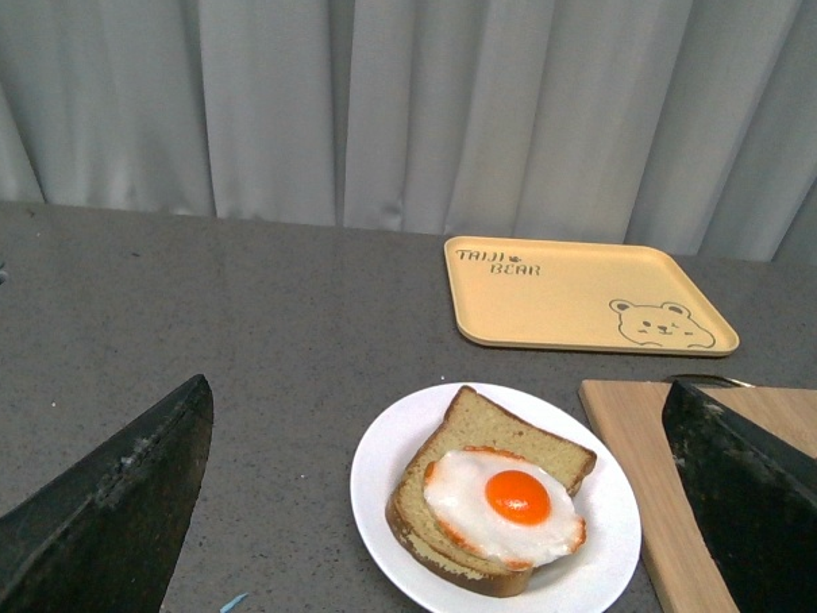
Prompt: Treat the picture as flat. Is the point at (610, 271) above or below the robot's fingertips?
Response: Above.

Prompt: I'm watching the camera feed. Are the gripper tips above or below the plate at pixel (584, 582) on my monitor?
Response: Above.

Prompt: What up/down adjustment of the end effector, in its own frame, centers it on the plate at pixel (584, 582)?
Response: Down by 0.247 m.

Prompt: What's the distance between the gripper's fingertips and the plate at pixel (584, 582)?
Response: Approximately 0.297 m.

